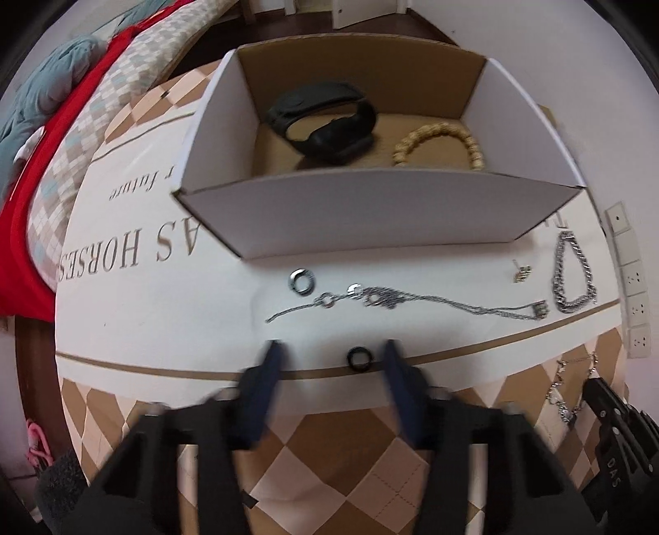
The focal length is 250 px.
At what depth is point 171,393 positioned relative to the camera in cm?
12.3

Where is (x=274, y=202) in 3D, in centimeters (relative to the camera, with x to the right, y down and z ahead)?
(-2.1, -2.7, 8.6)

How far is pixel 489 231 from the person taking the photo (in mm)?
123

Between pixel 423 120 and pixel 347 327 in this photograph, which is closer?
pixel 347 327

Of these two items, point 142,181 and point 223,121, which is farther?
point 142,181

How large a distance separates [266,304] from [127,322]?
11.0 centimetres

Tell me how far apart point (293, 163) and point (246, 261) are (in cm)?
7.3

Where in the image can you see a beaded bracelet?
(437, 142)

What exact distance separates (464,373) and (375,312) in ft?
0.211

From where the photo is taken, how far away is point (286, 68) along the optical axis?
0.407 ft

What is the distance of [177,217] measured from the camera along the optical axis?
5.98 inches

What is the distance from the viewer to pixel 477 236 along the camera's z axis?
0.428ft

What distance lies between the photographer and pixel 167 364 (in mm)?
128

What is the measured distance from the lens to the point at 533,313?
0.129 metres

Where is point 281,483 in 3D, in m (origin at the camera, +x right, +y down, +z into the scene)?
(-0.029, 0.119, 0.110)

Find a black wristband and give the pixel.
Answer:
[325,119]

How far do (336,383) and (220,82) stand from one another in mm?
172

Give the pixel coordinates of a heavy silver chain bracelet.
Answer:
[573,274]

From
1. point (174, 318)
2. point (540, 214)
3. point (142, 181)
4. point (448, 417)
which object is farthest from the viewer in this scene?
point (142, 181)

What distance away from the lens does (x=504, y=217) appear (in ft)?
0.342

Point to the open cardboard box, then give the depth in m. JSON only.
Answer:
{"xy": [371, 214], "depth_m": 0.101}

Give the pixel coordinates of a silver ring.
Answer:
(302,282)

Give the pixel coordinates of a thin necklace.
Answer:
(391,297)
